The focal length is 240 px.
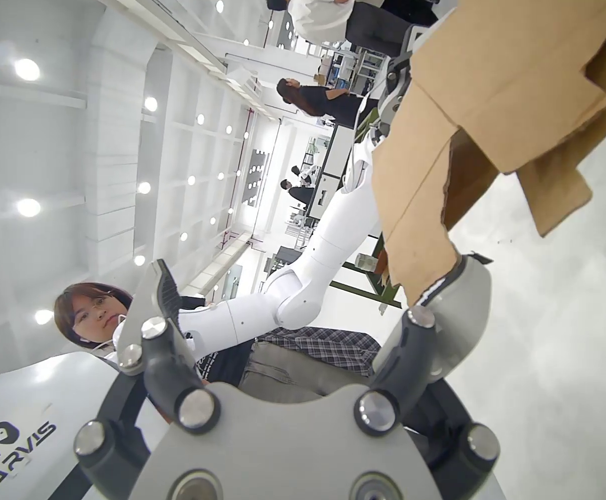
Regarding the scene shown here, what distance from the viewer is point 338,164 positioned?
68.64 inches

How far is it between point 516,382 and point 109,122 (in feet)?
17.471

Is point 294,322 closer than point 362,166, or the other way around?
point 362,166

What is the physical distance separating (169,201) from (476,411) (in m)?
5.886

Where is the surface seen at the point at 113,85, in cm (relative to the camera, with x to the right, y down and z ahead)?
(-311.9, -270.0, 348.9)

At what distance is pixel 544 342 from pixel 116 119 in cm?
537.8

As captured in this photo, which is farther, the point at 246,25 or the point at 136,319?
the point at 246,25

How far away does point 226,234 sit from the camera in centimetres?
712.3

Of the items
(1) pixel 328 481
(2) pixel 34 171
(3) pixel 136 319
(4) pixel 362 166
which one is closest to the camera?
(1) pixel 328 481

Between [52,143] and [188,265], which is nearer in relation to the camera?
[52,143]

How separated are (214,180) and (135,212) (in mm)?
2253

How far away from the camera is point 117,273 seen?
4349 mm

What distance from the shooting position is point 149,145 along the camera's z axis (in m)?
4.365

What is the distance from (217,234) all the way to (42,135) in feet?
14.040

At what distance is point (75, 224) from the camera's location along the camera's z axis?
3709mm

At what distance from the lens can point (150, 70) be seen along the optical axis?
4.111 metres

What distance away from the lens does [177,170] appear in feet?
16.490

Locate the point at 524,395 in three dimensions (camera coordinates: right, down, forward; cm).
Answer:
(26.2, 17.2, 26.4)

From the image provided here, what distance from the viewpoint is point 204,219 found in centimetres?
635.1

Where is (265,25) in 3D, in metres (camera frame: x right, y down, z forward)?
(-0.912, -5.478, 5.318)

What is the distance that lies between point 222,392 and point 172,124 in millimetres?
5815

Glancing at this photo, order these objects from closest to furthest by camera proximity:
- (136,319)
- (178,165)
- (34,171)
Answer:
1. (136,319)
2. (34,171)
3. (178,165)

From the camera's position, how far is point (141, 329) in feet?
0.253
